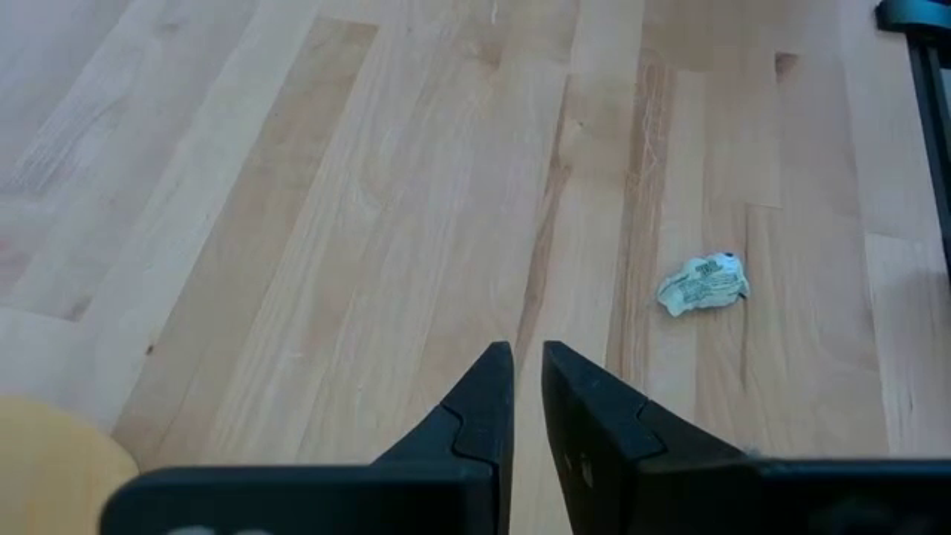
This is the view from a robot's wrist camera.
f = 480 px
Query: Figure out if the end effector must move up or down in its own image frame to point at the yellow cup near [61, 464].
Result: Down
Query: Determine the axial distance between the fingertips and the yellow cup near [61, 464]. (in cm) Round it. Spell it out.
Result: Four centimetres
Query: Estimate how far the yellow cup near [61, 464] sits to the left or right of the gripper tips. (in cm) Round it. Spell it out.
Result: Left sixteen centimetres
